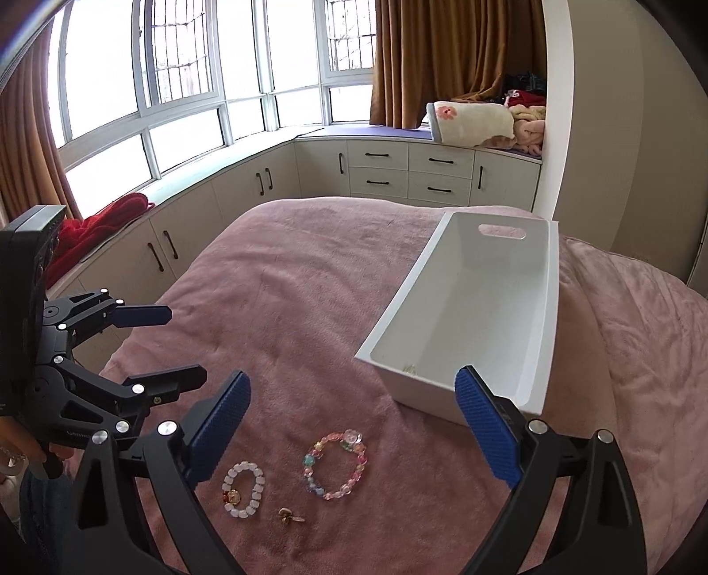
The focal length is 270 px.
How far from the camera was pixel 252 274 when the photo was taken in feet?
1.606

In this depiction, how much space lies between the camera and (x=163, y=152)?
3.984 ft

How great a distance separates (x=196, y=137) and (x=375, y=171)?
50.28 inches

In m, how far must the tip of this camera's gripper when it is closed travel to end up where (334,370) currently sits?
0.215

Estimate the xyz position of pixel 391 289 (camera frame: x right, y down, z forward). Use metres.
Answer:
(0.061, -0.007, 0.430)

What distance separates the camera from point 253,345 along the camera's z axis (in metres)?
0.376

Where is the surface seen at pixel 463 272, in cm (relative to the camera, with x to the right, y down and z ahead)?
(18.7, -3.7, 43.7)

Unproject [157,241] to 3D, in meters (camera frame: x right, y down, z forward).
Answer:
(-0.734, -0.199, 0.813)

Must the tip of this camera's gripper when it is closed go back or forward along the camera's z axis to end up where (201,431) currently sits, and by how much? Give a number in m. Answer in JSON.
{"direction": "back", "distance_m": 0.058}

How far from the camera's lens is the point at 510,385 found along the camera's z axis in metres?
0.275

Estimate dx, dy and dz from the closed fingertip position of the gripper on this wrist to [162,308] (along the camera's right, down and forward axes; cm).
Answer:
(-16.2, -2.4, 5.9)

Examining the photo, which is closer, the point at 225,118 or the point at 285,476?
the point at 285,476

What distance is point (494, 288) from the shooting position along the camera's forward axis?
393mm

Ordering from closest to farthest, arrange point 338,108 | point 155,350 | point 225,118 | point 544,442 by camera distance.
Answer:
point 544,442, point 155,350, point 225,118, point 338,108

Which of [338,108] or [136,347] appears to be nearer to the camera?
[136,347]

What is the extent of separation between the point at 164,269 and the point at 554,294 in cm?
115.0

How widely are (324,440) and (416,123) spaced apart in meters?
1.799

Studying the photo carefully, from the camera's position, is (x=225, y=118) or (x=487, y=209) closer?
(x=487, y=209)

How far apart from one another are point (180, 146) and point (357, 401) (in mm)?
1891

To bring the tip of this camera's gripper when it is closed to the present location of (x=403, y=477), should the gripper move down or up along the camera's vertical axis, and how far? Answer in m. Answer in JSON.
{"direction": "down", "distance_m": 0.153}

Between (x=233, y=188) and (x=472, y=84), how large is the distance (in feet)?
5.126

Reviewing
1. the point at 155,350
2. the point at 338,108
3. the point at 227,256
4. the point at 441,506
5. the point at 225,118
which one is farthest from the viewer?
the point at 338,108

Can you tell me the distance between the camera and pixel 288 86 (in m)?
1.751

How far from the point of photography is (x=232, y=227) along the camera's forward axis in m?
0.641

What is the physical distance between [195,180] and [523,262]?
1196 millimetres

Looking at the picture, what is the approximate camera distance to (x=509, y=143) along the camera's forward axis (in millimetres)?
1053

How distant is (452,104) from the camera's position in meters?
1.070
